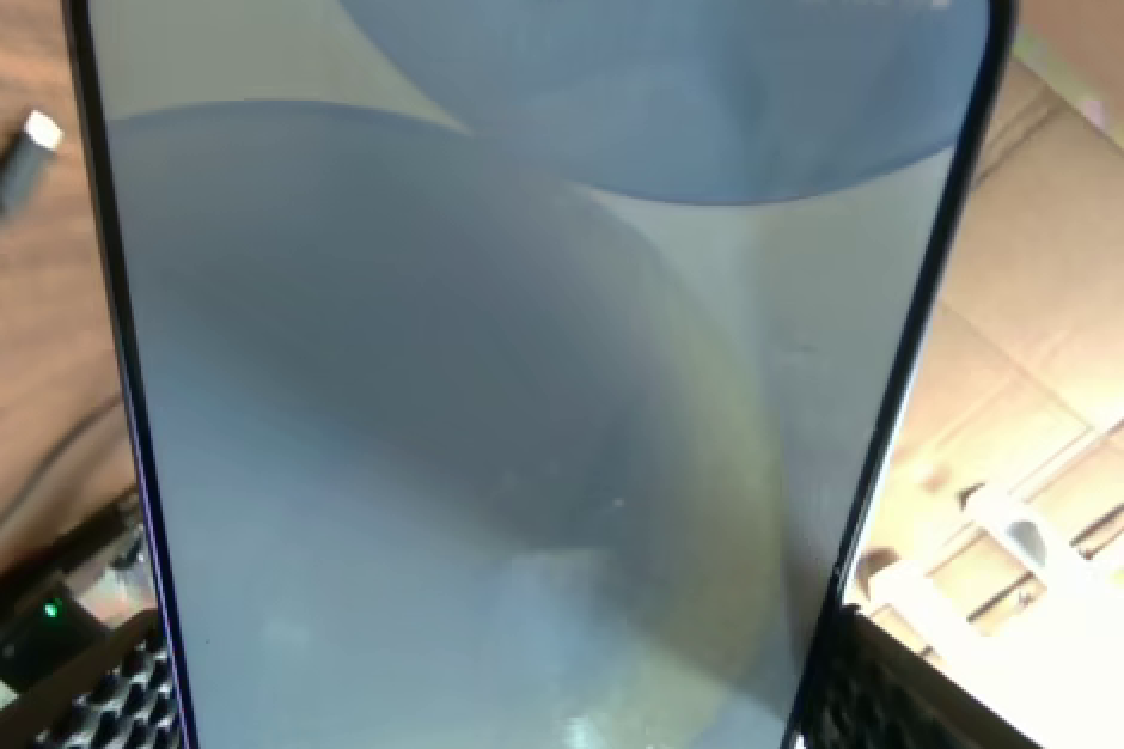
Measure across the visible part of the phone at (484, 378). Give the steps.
Physical size ≈ 7.3 cm
Opposite edges: (125, 378), (907, 378)
Size in the image = 907 − 125 = 782 px
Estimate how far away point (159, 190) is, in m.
0.066
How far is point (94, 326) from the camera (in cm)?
35.9
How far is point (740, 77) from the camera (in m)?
0.062
